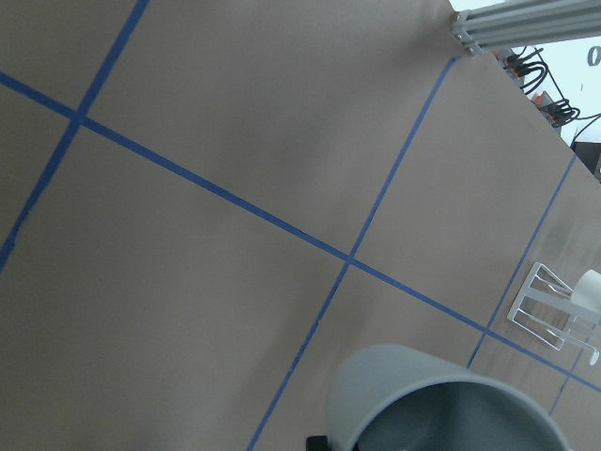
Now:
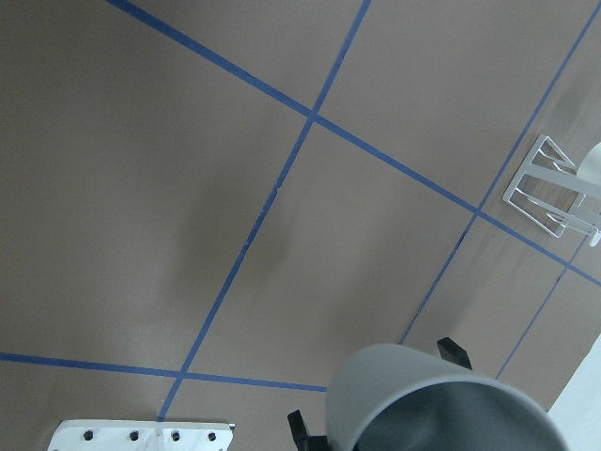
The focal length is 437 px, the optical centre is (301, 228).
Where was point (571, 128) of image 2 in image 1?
[561, 254]
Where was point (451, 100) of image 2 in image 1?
[459, 239]
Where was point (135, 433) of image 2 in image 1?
out of view
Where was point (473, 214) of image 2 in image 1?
[483, 333]
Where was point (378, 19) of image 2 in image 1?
[401, 183]
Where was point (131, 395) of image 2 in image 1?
out of view
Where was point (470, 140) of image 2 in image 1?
[477, 270]
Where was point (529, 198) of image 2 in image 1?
[530, 317]
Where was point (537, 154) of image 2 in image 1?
[534, 279]
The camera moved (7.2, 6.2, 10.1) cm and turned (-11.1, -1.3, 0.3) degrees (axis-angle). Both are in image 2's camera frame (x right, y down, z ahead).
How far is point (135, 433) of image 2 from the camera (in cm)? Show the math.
Match in image 1: out of view, so can't triangulate
Estimated depth ≈ 60.1 cm
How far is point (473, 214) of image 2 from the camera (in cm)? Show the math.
Match in image 1: (483, 333)
Lens distortion: small
Corrected for the turn = (483, 333) rotated by (11.1, 1.3, -0.3) degrees = (490, 246)
Parallax in y = 246 − 214 = 32 px
Pixels from centre = 246 − 228 = 18 px
Depth = (focal length × move down − pixels from centre × move ahead) / parallax = (437 × 6.2 − 18 × 10.1) / 32 = (2709.4 − 181.8) / 32 = 2527.6 / 32 = 79.0 cm
